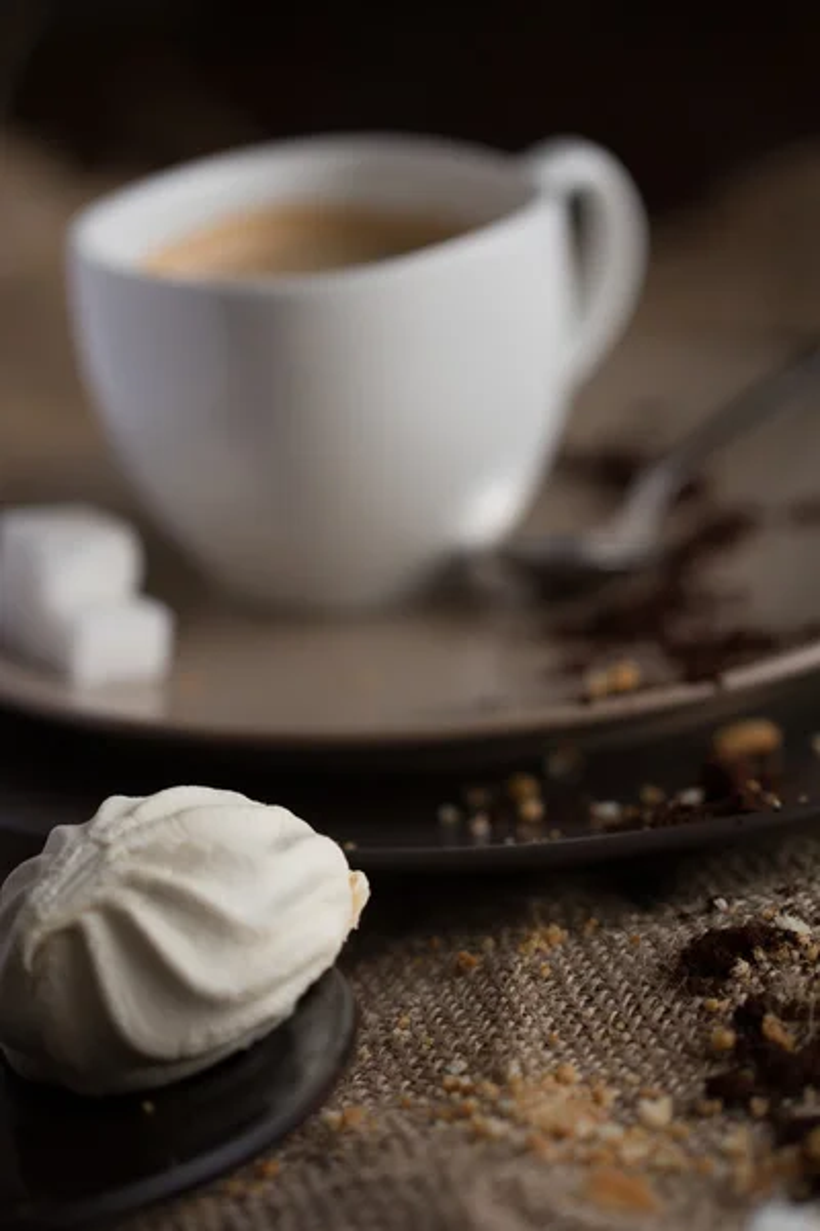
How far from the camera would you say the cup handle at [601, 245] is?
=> 21.1 inches
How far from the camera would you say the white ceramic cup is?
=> 19.3 inches
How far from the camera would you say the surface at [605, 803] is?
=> 17.3 inches
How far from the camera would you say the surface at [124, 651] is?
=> 19.1 inches
